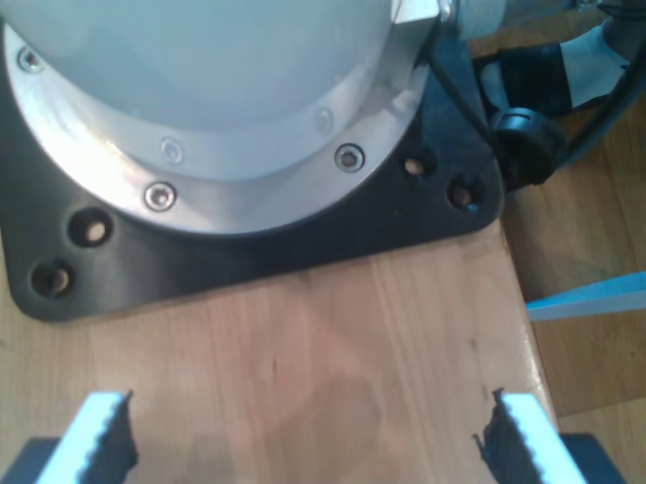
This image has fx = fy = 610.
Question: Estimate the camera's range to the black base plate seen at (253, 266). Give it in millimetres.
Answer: around 181 mm

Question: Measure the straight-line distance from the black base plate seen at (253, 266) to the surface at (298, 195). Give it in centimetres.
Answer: around 2.9 cm

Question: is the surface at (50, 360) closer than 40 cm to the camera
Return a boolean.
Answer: true

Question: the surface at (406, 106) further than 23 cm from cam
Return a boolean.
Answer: false

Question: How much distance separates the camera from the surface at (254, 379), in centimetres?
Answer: around 18.2 cm

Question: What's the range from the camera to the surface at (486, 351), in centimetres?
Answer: around 18.8 cm

